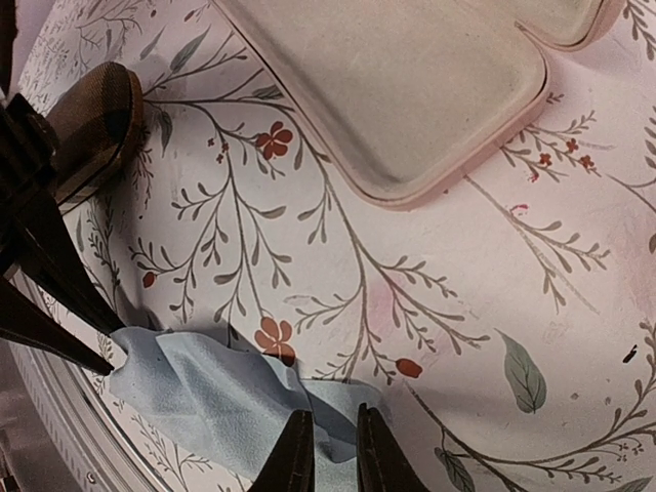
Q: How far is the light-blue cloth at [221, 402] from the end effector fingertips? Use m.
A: 0.051
